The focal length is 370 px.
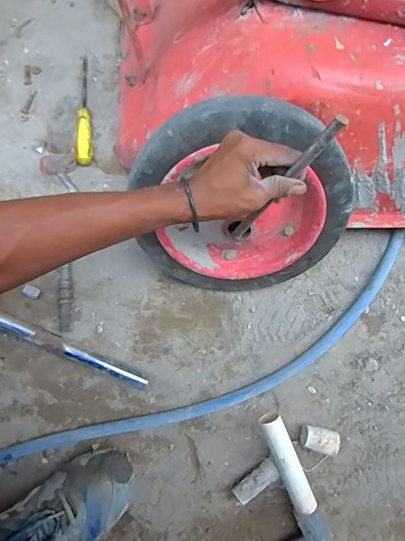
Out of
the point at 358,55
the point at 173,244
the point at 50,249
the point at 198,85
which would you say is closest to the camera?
the point at 50,249

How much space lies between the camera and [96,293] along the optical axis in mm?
613

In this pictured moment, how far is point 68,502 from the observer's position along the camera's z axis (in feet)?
1.610

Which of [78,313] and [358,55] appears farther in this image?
[78,313]

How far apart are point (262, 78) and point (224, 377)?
42.8cm

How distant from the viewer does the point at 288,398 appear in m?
0.587

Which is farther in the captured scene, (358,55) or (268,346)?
(268,346)

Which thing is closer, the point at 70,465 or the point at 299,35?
the point at 299,35

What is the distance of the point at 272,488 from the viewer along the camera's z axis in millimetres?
562

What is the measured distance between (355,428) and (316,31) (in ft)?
1.817

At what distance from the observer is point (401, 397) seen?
0.596m

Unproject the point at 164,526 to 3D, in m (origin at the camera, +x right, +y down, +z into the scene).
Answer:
(-0.056, 0.374, 0.545)

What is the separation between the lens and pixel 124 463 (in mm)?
519

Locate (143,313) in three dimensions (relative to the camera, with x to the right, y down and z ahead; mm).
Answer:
(-97, 70, 614)

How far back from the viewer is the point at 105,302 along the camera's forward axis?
24.06 inches

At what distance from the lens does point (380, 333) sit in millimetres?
613

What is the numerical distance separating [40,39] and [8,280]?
616 mm

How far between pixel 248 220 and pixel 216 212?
106 millimetres

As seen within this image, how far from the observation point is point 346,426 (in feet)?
1.915

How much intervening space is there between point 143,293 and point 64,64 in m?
0.462

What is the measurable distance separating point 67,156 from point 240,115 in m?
0.350

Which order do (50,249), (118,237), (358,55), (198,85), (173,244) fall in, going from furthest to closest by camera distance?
(173,244)
(198,85)
(358,55)
(118,237)
(50,249)

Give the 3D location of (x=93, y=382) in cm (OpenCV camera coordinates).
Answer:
(-17.1, 17.5, 58.7)
